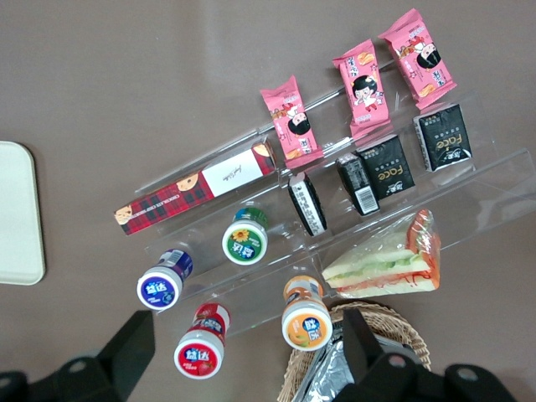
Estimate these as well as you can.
**Can you estimate how wide the sandwich at pixel (385, 264) actually is?
Options: 6.9 centimeters | 3.7 centimeters | 24.9 centimeters | 13.1 centimeters**
6.9 centimeters

**What's your best estimate of how long the sandwich at pixel (385, 264) is?
Options: 3.5 centimeters | 5.6 centimeters | 13.9 centimeters | 8.8 centimeters**
13.9 centimeters

**which of the sandwich at pixel (385, 264) and the cream-beige tray at pixel (17, 213) does the camera see from farther away
Options: the sandwich | the cream-beige tray**
the cream-beige tray

